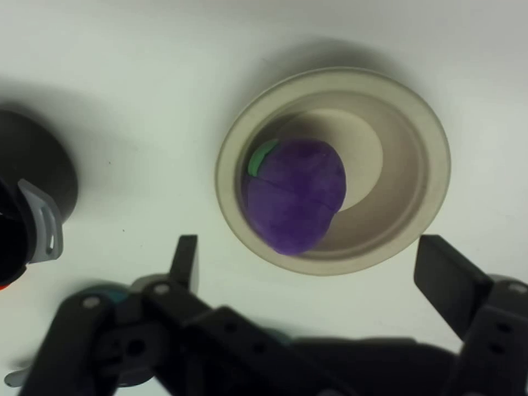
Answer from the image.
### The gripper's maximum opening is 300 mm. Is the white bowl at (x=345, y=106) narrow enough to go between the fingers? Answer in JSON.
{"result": true}

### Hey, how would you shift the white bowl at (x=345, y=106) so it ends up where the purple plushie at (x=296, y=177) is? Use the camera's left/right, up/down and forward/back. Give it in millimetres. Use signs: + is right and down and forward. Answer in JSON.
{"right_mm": -39, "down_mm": 51, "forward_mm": -28}

